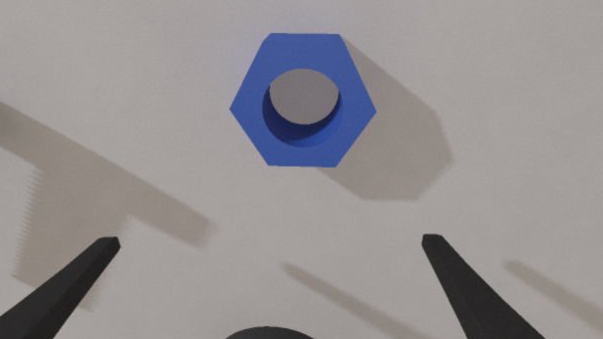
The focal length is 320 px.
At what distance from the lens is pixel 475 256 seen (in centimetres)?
12.5

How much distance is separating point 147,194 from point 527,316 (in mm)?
166

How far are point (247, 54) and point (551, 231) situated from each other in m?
0.123

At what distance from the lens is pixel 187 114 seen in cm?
10.0

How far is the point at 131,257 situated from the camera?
130 millimetres

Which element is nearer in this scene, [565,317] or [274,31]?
[274,31]

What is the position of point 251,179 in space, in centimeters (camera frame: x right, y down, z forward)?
(-1.7, 0.4, 11.1)

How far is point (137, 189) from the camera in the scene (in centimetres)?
11.4

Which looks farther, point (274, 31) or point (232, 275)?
point (232, 275)

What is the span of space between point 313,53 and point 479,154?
0.216 feet

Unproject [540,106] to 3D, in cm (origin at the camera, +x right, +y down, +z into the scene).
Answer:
(7.1, -1.9, 9.5)

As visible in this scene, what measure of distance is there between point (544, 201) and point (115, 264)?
16.5 cm

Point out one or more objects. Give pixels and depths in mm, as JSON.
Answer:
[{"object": "nut", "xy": [295, 137], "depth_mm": 91}]

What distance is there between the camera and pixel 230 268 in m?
0.132

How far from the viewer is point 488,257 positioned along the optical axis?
125 mm

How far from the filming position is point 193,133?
103 mm

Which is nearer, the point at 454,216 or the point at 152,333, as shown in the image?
the point at 454,216

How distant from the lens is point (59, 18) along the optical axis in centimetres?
8.7
